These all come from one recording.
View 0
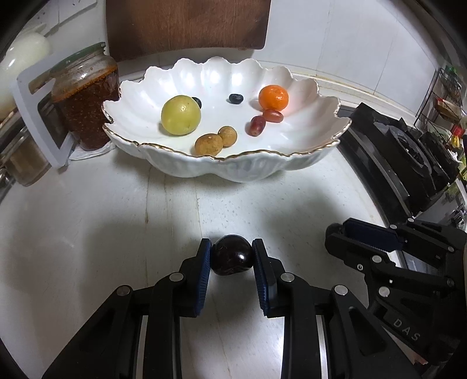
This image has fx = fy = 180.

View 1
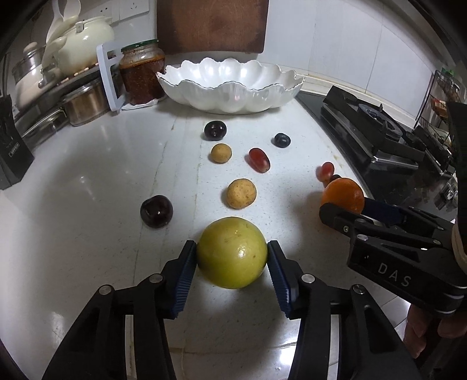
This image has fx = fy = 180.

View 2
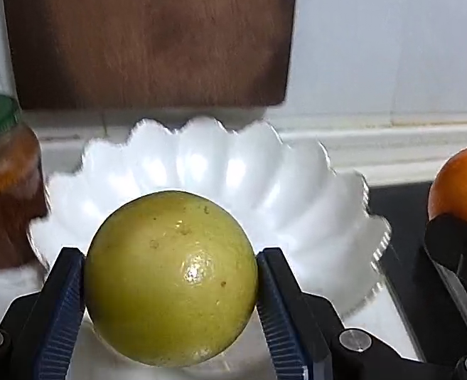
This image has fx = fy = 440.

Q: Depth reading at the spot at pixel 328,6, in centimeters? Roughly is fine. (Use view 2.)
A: 41 cm
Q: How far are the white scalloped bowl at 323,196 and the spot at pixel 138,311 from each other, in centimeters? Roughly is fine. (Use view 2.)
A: 33 cm
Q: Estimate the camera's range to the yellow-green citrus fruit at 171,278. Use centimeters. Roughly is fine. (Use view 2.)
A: 10 cm
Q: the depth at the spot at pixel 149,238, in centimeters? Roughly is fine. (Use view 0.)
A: 14 cm
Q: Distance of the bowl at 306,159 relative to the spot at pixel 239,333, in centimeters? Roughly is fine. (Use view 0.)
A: 13 cm
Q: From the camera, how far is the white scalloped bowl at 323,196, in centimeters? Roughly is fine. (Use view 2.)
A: 41 cm
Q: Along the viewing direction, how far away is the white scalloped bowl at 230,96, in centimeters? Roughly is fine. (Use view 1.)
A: 21 cm
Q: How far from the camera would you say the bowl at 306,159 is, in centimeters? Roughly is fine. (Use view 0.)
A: 12 cm
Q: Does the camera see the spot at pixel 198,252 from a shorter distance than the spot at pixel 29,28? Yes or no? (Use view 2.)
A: yes
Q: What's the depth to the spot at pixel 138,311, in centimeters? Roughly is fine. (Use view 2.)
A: 9 cm
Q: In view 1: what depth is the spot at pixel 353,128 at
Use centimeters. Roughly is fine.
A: 25 cm
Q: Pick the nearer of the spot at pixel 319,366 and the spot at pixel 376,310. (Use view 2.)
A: the spot at pixel 319,366
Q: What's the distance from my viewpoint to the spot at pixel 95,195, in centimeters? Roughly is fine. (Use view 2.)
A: 39 cm
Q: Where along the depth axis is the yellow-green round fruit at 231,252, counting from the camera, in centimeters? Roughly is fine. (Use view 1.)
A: 9 cm
